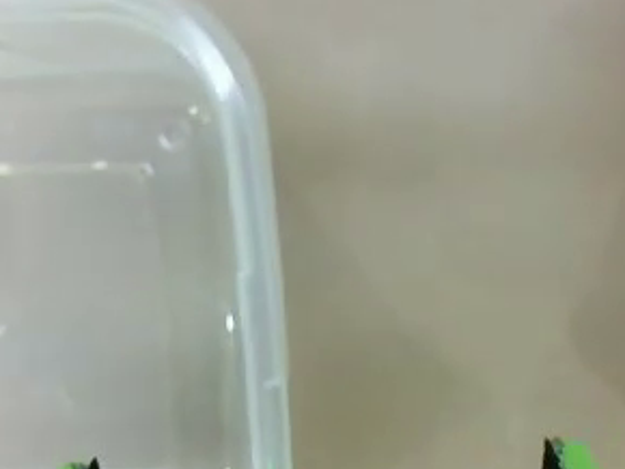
Seen from the camera, the point at (229, 371) lies at a depth of 26 centimetres.
Seen from the camera, the point at (240, 444) lies at a depth of 26 centimetres.
Seen from the camera, the point at (42, 22) lies at a depth of 24 centimetres.
Seen from the camera, the point at (70, 276) lies at a depth of 25 centimetres.
Seen from the camera, the point at (608, 39) lies at a depth of 23 centimetres.
Seen from the camera, the point at (121, 132) lies at a depth of 25 centimetres.
The point at (203, 267) appears at a camera distance of 25 centimetres.
In the real scene, the point at (608, 39) and the point at (70, 276) are separated by 19 centimetres, point to point.
